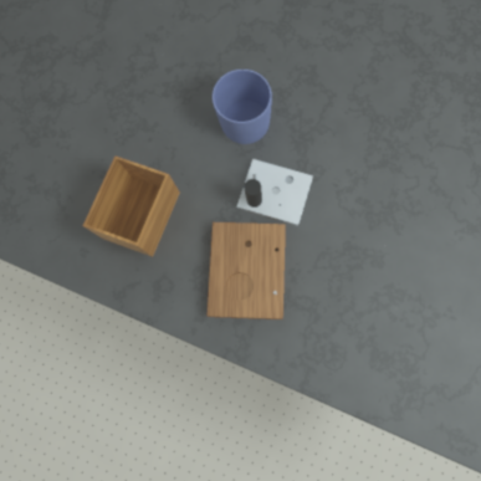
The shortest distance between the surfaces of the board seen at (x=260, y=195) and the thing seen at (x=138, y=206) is 0.093 metres.
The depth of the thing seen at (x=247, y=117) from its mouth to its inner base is 0.080 metres.
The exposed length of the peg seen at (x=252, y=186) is 0.061 metres.
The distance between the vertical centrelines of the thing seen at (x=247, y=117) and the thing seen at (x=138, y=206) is 0.220 metres.
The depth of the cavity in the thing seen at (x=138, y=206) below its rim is 0.077 metres.
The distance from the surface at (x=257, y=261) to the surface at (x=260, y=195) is 0.095 metres.
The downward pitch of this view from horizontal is 77 degrees.
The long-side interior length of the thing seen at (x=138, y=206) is 0.101 metres.
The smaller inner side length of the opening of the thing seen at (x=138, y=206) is 0.075 metres.
